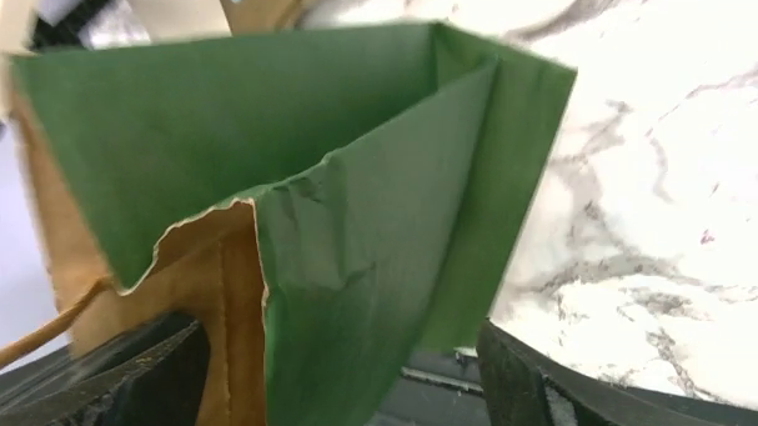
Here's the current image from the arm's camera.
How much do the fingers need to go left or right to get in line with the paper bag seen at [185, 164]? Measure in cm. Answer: Looks like 4.3cm to the left.
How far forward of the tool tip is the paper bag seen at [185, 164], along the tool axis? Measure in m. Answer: 0.031m ahead.
